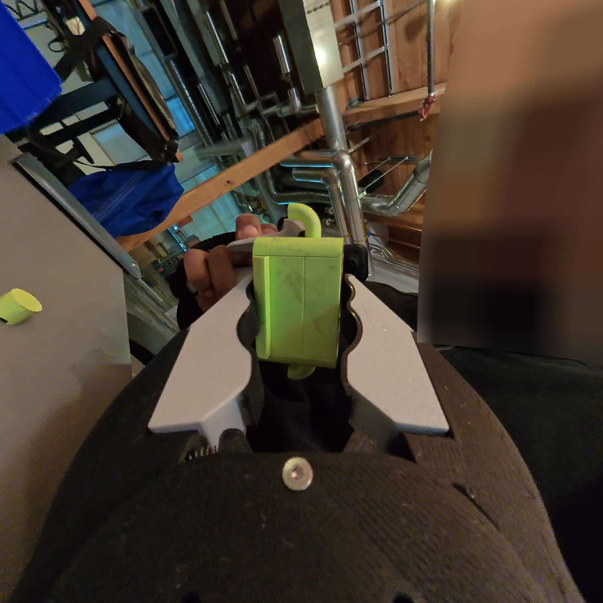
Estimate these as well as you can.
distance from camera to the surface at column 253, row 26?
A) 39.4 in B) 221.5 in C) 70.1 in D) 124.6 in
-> D
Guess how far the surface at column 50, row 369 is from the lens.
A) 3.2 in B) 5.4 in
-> B
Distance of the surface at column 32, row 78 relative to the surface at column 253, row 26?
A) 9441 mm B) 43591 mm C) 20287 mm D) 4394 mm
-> D
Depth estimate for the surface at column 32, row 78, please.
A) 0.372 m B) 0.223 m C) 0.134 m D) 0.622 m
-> B
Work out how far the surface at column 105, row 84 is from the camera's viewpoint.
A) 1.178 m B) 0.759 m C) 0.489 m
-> A
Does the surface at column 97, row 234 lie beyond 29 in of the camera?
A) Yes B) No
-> B
